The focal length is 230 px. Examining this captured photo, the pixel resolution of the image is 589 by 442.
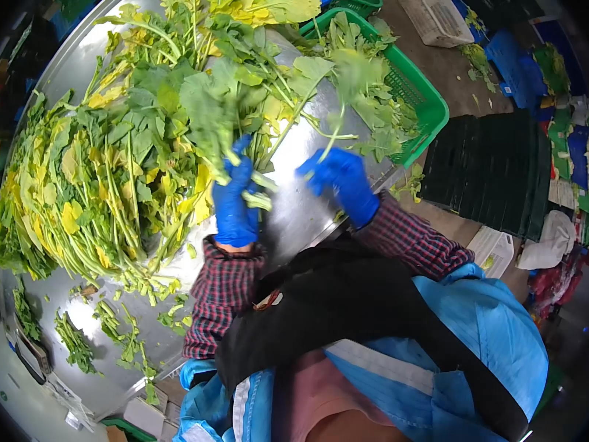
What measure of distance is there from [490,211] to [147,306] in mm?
1392

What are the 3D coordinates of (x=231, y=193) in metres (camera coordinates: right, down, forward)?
(-0.084, -0.037, 0.295)

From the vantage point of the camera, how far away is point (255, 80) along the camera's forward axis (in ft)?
1.248

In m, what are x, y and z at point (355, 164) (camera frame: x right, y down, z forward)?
(0.080, -0.075, 0.288)

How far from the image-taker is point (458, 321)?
140 mm

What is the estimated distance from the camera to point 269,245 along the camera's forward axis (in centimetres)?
51.9

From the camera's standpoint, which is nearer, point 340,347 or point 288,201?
point 340,347

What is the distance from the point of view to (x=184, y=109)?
354mm

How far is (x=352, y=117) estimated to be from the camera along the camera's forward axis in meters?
0.473

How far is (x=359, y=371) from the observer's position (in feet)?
0.433

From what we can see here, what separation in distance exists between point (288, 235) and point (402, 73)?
0.761 metres

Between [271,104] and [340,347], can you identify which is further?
[271,104]

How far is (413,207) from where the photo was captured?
1.394 m

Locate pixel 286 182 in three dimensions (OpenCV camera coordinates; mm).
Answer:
(-17, -82, 477)

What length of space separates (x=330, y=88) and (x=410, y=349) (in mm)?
520

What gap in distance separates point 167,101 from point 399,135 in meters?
0.781

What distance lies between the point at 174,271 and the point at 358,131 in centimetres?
54.6

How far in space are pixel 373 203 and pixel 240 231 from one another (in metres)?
0.190

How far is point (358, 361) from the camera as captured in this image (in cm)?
13.8

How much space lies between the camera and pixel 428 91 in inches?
24.63
